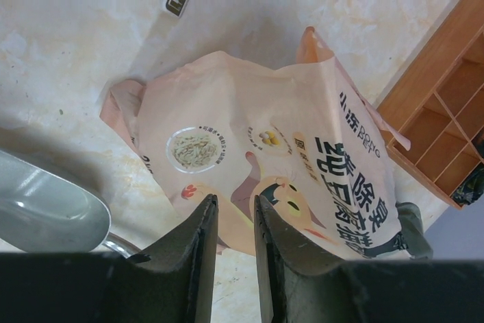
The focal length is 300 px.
**Which way, and how far, should the hand shift sideways to be centered on the scoop?
[A] 19 cm to the left
[B] 19 cm to the right**
[A]

**I need the approach-axis distance from the fingertips to the bag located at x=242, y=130.
[A] 9 cm
[B] 13 cm
[C] 20 cm
[D] 6 cm**
[A]

**Is the scoop beyond where the jaws end up after a 5.4 cm advance along their pointing direction?
[A] No
[B] Yes**
[B]

